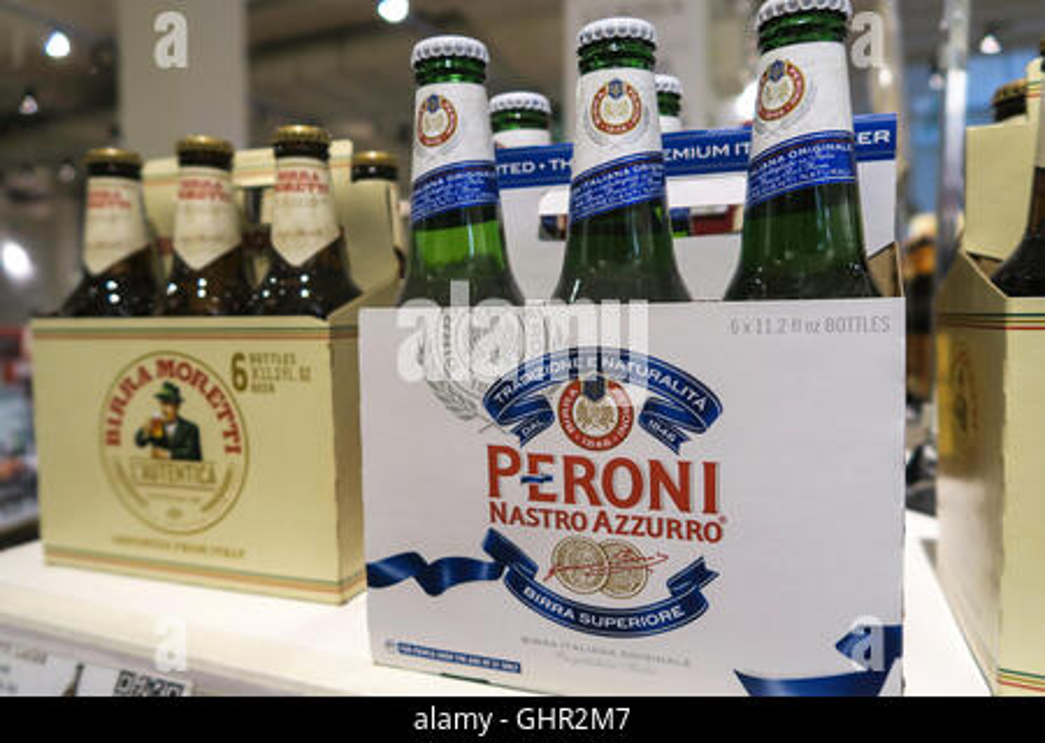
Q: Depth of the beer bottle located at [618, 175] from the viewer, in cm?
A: 37.6 centimetres
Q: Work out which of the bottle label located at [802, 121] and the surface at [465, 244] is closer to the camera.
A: the bottle label located at [802, 121]
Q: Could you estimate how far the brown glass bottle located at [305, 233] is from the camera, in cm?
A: 49.0 centimetres
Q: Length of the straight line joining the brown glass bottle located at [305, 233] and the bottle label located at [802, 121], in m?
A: 0.242 metres
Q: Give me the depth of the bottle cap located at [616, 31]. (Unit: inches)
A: 14.5 inches
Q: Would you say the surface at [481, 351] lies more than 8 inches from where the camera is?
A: yes
